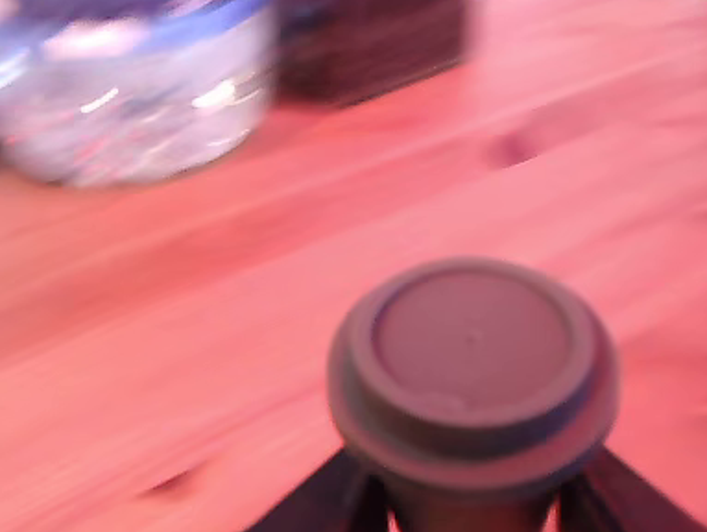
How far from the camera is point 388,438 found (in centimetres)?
9.4

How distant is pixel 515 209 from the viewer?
423mm

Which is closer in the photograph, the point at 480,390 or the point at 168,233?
the point at 480,390

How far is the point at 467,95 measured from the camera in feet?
1.739

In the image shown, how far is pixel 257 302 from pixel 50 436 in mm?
99

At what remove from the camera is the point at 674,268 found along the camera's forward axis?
37.9 cm

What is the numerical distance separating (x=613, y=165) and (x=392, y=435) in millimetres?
393

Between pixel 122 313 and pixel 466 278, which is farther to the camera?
pixel 122 313

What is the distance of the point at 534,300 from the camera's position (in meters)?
0.105

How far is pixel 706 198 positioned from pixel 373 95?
0.700 ft

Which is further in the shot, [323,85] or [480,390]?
[323,85]

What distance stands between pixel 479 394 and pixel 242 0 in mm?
378

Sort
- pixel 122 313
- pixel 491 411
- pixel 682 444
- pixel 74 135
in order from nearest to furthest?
1. pixel 491 411
2. pixel 682 444
3. pixel 122 313
4. pixel 74 135

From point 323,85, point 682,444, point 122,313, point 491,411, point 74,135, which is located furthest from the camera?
point 323,85

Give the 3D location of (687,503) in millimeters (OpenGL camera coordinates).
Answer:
(113, -81, -279)

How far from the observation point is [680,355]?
13.17 inches

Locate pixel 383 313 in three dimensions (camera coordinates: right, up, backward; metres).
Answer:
(0.004, -0.006, -0.105)

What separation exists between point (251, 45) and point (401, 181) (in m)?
0.107

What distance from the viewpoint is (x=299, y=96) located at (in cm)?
53.2

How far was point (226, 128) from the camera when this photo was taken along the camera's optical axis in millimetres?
463

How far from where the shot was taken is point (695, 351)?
0.336 metres

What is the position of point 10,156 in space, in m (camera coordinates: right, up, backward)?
(-0.187, 0.060, -0.478)

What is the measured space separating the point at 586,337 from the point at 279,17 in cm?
45.0
